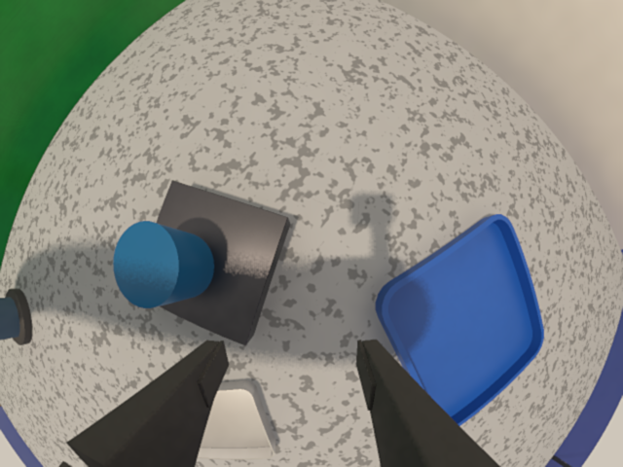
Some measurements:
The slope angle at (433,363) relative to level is 0°.
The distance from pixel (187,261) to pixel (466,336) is 24.7 cm.
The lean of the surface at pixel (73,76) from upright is 0°.
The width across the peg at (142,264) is 5.0 cm.
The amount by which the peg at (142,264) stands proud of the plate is 5.4 cm.
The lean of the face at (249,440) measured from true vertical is 90°.
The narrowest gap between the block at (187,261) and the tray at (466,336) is 8.9 cm.
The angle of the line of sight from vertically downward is 7°.
